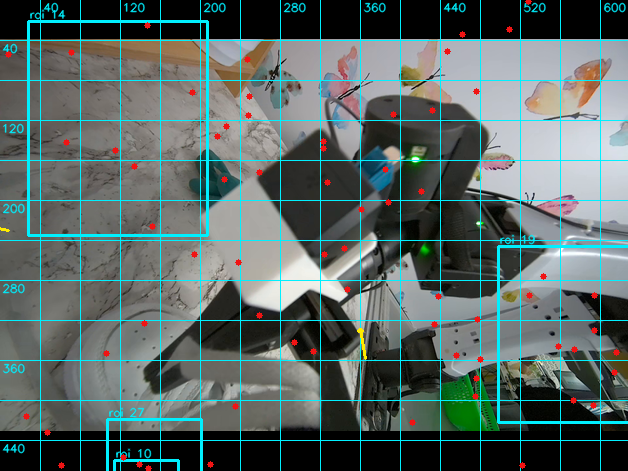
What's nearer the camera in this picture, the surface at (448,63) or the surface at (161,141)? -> The surface at (161,141).
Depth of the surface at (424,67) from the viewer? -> ~18.7 inches.
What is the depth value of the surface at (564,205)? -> ~19.7 inches.
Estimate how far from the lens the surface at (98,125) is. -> ~9.4 inches.
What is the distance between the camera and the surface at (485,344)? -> ~13.2 inches.
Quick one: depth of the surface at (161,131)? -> ~11.7 inches.
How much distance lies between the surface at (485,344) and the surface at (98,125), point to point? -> ~22.4 inches.
